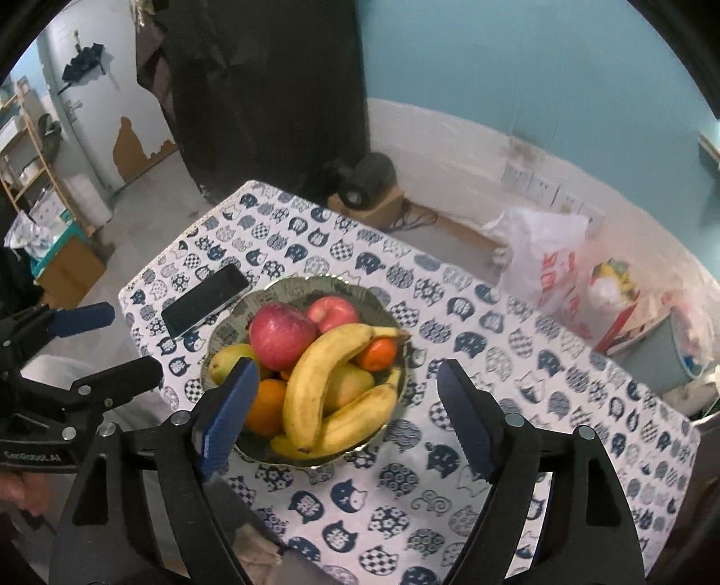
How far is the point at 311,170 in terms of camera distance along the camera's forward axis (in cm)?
81.5

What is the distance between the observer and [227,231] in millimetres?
513

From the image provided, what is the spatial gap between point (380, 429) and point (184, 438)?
210 mm

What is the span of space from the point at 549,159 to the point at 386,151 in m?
0.573

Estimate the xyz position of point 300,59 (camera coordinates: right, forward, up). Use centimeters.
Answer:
(-12.3, 52.6, 60.4)

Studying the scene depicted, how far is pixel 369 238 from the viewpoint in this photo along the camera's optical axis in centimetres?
43.4

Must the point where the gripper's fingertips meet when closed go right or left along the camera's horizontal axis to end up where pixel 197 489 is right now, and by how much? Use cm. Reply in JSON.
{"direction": "left", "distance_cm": 3.9}

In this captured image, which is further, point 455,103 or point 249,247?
point 455,103

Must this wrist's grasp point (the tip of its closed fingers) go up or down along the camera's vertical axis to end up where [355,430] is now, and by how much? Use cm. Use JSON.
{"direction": "down", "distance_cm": 8.5}

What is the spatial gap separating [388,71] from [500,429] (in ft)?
3.104

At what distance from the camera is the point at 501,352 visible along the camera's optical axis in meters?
0.301

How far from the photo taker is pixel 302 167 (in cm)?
78.2

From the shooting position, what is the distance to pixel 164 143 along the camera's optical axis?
1820mm

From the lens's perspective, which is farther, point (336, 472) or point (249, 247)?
point (249, 247)

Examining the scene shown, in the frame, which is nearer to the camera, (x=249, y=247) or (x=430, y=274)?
(x=430, y=274)

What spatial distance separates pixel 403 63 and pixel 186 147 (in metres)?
0.723

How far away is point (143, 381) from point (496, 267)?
3.150 ft

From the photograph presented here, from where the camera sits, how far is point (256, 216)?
0.523 meters

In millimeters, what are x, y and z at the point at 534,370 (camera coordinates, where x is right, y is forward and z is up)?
(241, 290, -102)

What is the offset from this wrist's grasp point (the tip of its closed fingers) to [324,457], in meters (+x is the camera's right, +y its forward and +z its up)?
(-0.024, 0.097, -0.119)

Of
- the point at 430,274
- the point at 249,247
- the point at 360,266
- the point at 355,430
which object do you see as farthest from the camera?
the point at 249,247

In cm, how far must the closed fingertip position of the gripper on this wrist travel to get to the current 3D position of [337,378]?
14.8

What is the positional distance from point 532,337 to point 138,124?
274.0 centimetres

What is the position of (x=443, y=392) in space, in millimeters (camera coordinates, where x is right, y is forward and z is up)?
(41, 108, -43)

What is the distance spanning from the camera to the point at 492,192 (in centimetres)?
74.8

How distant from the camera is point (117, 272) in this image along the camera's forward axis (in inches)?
42.56

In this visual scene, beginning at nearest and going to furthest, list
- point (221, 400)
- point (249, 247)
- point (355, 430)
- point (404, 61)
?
1. point (221, 400)
2. point (355, 430)
3. point (249, 247)
4. point (404, 61)
